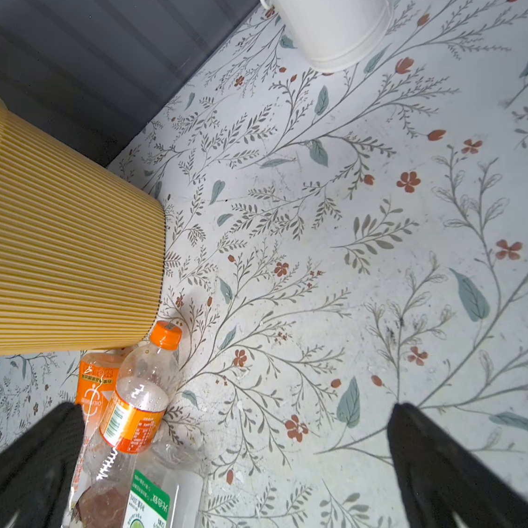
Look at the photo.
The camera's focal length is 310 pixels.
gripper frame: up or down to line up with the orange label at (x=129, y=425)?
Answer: down
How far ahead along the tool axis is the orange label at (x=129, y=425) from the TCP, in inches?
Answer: 5.2 in
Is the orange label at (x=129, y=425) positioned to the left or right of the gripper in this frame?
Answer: left
